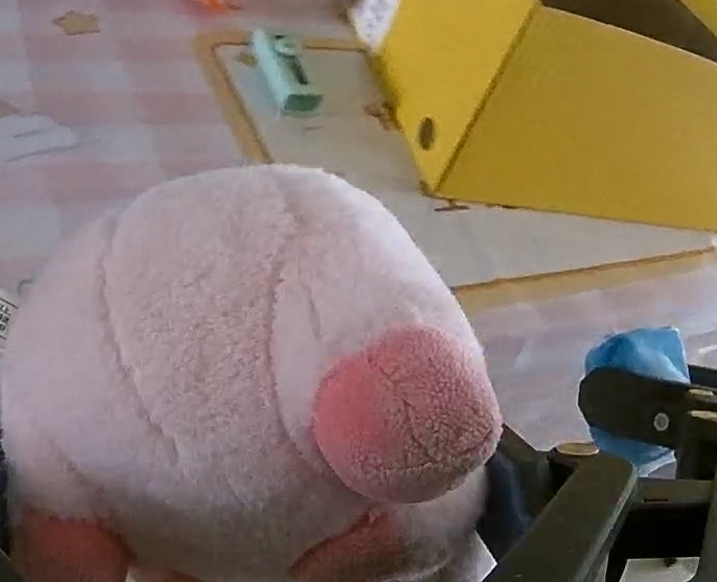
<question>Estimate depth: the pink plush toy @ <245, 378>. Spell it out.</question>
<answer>ninety-six millimetres</answer>
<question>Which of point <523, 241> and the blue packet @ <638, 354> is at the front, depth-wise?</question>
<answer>the blue packet @ <638, 354></answer>
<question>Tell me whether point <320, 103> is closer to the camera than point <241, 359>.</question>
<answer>no</answer>
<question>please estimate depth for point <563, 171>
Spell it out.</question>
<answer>four hundred ten millimetres</answer>
